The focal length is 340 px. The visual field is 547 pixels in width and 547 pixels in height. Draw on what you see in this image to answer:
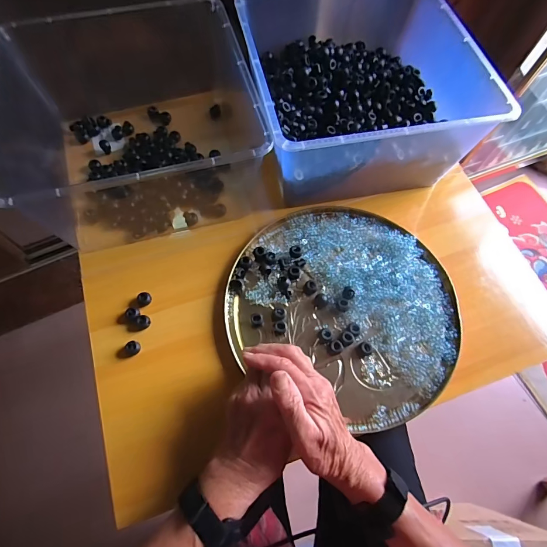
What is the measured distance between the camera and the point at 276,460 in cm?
31.4

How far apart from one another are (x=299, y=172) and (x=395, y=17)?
36.4cm

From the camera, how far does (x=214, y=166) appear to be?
1.731 feet

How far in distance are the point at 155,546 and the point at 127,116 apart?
1.923ft

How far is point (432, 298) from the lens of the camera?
0.449m

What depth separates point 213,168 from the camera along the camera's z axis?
0.525m

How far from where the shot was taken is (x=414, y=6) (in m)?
0.552

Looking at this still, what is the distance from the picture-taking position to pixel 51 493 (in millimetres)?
1091

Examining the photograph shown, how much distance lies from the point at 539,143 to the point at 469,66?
2.943 feet

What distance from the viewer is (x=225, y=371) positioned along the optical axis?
40.4 centimetres

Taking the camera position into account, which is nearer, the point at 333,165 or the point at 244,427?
the point at 244,427

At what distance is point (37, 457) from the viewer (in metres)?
1.056

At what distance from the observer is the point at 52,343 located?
42.41 inches

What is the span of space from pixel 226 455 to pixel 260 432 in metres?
0.041

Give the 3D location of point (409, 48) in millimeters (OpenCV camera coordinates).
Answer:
(225, -373, 578)

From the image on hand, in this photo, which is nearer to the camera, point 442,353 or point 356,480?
point 356,480

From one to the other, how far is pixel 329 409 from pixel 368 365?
0.124 metres

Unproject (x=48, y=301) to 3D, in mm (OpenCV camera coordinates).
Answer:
(-694, 87, 1037)

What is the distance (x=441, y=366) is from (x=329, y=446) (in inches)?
7.83

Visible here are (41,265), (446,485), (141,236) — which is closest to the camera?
(141,236)

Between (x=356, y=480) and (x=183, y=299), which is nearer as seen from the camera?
(x=356, y=480)

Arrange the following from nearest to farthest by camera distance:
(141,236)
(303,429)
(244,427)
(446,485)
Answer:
(303,429), (244,427), (141,236), (446,485)

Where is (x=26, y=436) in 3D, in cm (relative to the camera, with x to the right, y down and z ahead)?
(-77.5, 51.4, 104.3)
